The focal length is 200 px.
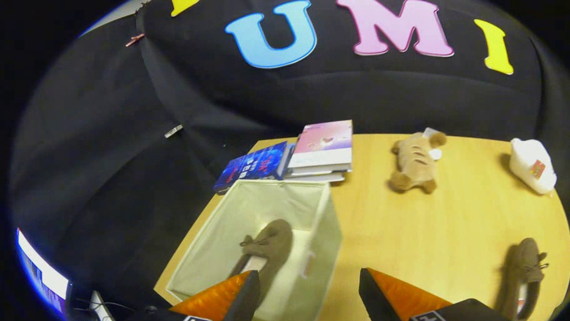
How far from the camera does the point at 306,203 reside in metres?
0.360

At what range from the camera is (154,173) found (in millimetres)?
834

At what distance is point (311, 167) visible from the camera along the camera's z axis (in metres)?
0.494

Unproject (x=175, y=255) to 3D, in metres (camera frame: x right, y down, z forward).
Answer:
(-0.374, 0.331, 0.535)

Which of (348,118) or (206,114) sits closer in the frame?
(348,118)

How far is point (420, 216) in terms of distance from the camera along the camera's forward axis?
359mm

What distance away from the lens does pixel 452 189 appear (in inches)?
14.91

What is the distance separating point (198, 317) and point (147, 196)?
0.936m

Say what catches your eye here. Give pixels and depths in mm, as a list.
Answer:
- open cream fabric storage box (313, 236): 240 mm
- brown plush toy (413, 162): 426 mm
- pink cover (321, 151): 530 mm
- blue book (255, 164): 651 mm
- wooden table (436, 241): 292 mm

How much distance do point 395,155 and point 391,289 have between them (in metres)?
0.564

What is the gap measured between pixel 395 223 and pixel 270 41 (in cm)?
76.6

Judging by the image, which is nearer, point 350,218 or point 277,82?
point 350,218

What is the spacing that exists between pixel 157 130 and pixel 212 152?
1.098ft

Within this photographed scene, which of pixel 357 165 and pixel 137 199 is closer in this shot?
pixel 357 165

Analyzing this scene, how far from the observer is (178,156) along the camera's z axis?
0.959 m

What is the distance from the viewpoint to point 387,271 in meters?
0.288

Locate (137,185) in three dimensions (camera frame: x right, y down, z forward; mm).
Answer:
(-675, 91, 751)

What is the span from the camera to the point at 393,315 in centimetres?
5.9
